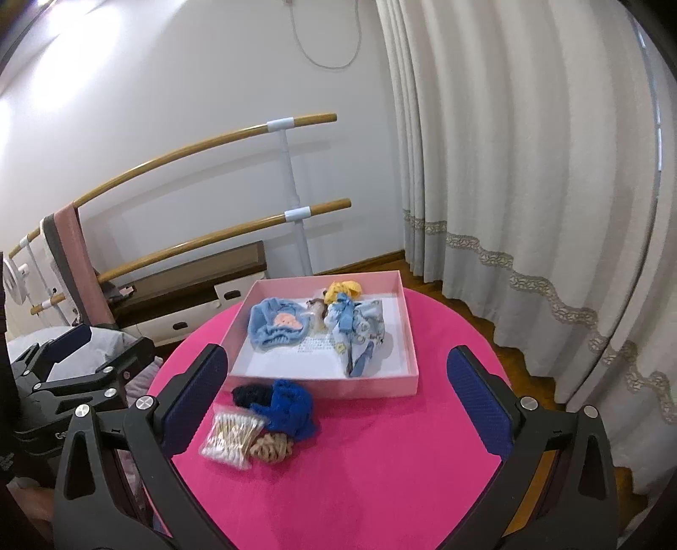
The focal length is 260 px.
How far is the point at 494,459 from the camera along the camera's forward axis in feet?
0.636

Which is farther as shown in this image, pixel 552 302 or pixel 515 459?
pixel 552 302

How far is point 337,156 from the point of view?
4.938ft

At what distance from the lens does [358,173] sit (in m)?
1.599

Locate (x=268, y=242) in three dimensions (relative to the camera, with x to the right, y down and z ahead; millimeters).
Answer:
(-420, -194, 1602)

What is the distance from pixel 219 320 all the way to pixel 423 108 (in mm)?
1265

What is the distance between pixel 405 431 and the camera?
0.256m

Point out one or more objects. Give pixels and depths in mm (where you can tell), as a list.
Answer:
- pink box [403,323]
- round magenta table [381,465]: 224 mm
- black scrunchie [248,395]: 284 mm
- royal blue scrunchie [287,408]: 260 mm
- tan scrunchie [271,448]: 231 mm
- pale blue printed cloth [358,334]: 340 mm

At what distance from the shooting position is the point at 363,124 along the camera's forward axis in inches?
56.95

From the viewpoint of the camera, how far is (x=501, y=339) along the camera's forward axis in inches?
41.37

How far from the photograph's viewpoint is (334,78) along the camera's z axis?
1250 millimetres

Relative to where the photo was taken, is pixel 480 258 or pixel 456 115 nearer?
pixel 456 115

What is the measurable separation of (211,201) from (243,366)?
4.257ft

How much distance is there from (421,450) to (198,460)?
274mm

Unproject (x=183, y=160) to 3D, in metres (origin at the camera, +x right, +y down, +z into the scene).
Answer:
(-0.876, -0.645, 1.214)

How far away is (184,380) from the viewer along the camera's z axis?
7.6 centimetres

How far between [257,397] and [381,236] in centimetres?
169.6

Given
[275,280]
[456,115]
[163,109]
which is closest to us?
[275,280]
